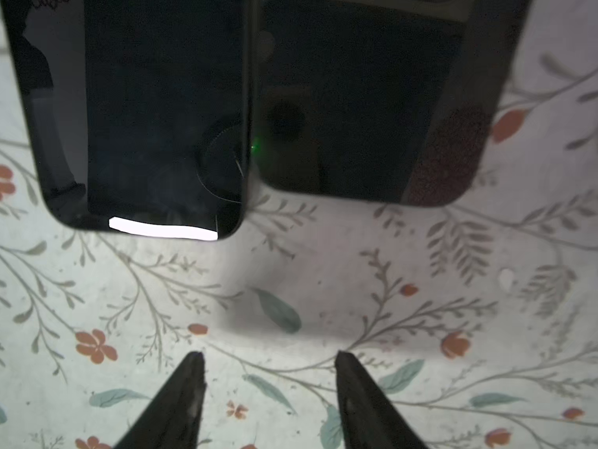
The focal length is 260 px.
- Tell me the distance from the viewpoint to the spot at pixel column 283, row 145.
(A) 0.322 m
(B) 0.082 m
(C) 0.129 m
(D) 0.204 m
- (B) 0.082 m
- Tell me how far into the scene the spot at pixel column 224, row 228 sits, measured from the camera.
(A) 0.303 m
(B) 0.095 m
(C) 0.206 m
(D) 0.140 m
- (B) 0.095 m
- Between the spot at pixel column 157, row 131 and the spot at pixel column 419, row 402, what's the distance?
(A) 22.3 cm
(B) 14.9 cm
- (B) 14.9 cm
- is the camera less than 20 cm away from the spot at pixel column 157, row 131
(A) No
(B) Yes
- (B) Yes
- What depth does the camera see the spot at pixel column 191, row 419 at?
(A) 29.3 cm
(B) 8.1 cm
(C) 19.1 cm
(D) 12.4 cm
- (B) 8.1 cm
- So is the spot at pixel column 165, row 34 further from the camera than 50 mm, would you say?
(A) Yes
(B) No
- (A) Yes
